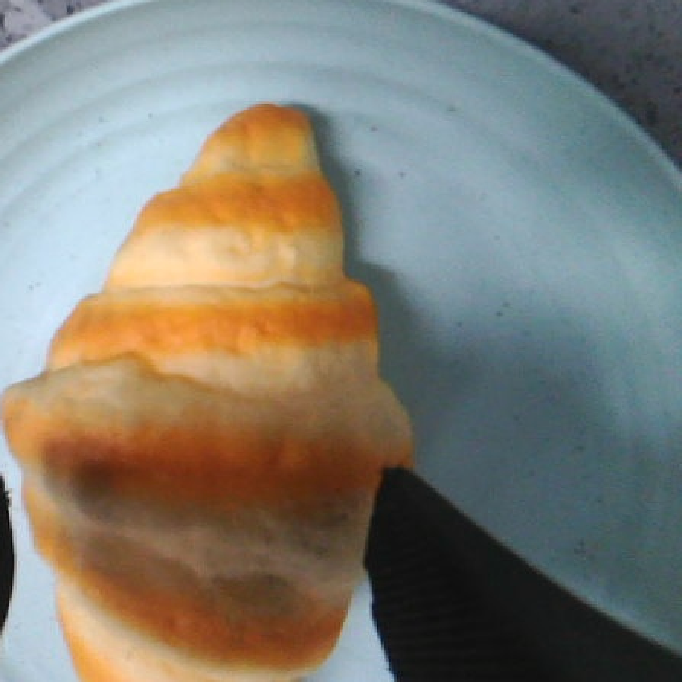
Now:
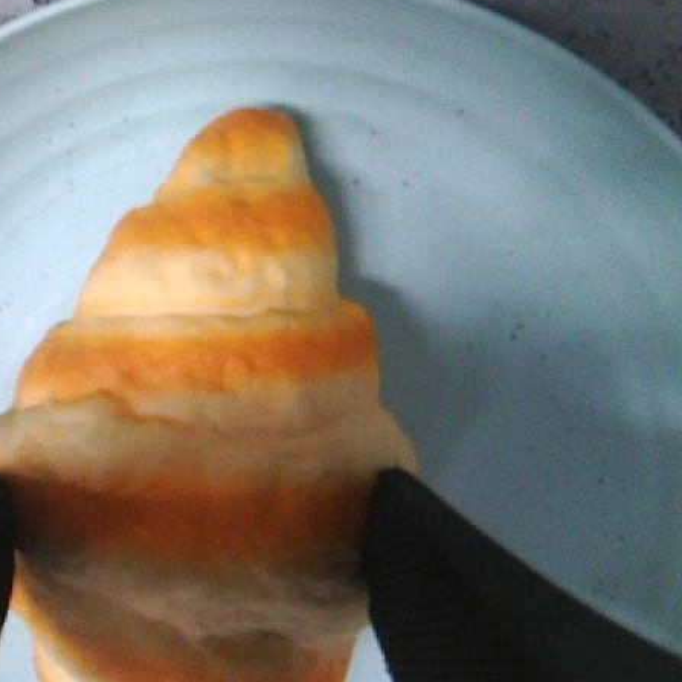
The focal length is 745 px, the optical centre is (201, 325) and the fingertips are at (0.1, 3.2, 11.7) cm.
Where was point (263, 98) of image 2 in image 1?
[277, 96]
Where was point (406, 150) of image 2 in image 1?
[403, 144]
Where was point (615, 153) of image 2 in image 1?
[588, 146]
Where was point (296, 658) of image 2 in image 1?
[296, 601]
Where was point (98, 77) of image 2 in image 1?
[127, 75]
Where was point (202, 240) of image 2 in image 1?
[221, 219]
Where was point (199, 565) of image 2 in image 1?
[211, 510]
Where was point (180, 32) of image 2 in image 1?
[202, 36]
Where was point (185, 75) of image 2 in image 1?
[206, 75]
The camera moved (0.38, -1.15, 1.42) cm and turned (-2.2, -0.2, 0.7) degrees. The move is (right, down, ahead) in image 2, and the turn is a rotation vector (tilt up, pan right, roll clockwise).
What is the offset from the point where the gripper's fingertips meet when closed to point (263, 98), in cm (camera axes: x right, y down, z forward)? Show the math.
Same point in image 1: (277, 96)
Lens distortion: small
Without the rotation = (277, 96) rotated by (2.2, 0.2, -0.7) degrees = (278, 63)
Parallax in y = 63 − 98 = -35 px
Pixels from centre = 63 − 325 = -262 px
Depth = (focal length × move down − pixels from centre × move ahead) / parallax = (745 × (-1.15) − (-262) × 1.42) / (-35) = (-856.75 − (-372.04)) / (-35) = -484.71 / (-35) = 13.8 cm
Right of the camera = (x − centre x) × depth / focal length = (263 − 201) × 13.8 / 745 = 1.1 cm
Down from the camera = (y − centre y) × depth / focal length = (98 − 325) × 13.8 / 745 = -4.2 cm
From the fingertips = (right, down, depth) − fingertips = (1.1, -4.2, 13.8) − (0.1, 3.2, 11.7) = (1.0, -7.4, 2.1) cm
Would the fingertips close on that exact spot? no
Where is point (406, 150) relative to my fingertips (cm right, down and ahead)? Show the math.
Same point in image 1: (403, 144)
Lens distortion: small
Without the rotation = (403, 144) rotated by (2.2, 0.2, -0.7) degrees = (405, 111)
Parallax in y = 111 − 150 = -39 px
Pixels from centre = 111 − 325 = -214 px
Depth = (focal length × move down − pixels from centre × move ahead) / parallax = (745 × (-1.15) − (-214) × 1.42) / (-39) = (-856.75 − (-303.88)) / (-39) = -552.87 / (-39) = 14.2 cm
Right of the camera = (x − centre x) × depth / focal length = (406 − 201) × 14.2 / 745 = 3.9 cm
Down from the camera = (y − centre y) × depth / focal length = (150 − 325) × 14.2 / 745 = -3.3 cm
From the fingertips = (right, down, depth) − fingertips = (3.9, -3.3, 14.2) − (0.1, 3.2, 11.7) = (3.8, -6.5, 2.5) cm
Would the fingertips close on that exact spot? no
